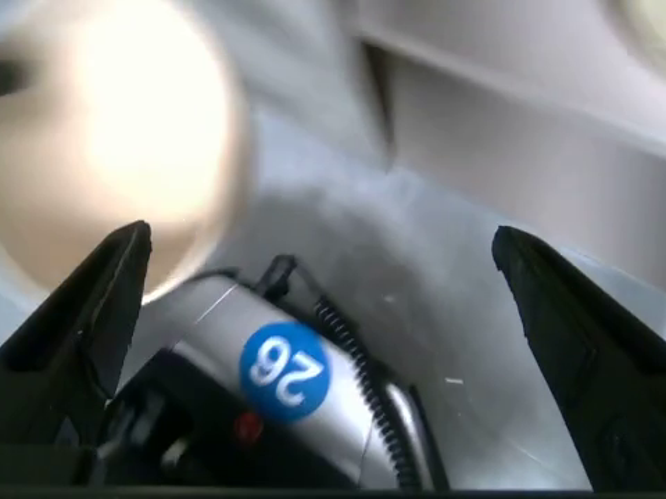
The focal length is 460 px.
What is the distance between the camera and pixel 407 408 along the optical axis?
0.444m

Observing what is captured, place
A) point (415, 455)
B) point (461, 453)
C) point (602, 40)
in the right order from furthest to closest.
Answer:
point (461, 453) > point (415, 455) > point (602, 40)

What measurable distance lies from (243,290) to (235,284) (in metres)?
0.011

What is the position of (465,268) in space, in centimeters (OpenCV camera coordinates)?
(18.9, 2.7, 67.2)

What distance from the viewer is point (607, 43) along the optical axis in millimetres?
252

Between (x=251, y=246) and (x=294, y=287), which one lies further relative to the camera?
(x=251, y=246)

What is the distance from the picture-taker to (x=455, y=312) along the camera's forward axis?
0.672 metres

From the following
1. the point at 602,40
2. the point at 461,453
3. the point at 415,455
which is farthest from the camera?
the point at 461,453

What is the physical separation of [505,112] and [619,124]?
0.280 metres

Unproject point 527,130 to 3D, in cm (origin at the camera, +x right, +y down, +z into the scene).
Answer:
(21.0, -12.9, 51.0)

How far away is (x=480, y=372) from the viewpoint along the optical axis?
66.1 centimetres

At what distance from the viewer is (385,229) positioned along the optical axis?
0.699 metres

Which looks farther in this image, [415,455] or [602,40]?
[415,455]

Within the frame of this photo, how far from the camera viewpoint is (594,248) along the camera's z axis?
19.85 inches

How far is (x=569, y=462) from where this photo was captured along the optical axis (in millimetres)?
635

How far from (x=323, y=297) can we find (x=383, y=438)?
148 mm

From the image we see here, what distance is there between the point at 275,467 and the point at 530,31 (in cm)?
43.8

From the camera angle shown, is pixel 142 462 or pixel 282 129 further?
pixel 282 129

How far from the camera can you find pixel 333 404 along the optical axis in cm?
45.1

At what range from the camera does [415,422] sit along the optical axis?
44.3 centimetres

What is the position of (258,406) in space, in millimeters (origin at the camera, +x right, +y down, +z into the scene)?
(-78, 165, 469)

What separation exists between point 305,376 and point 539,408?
370mm

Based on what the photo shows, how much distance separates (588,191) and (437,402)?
0.351 m
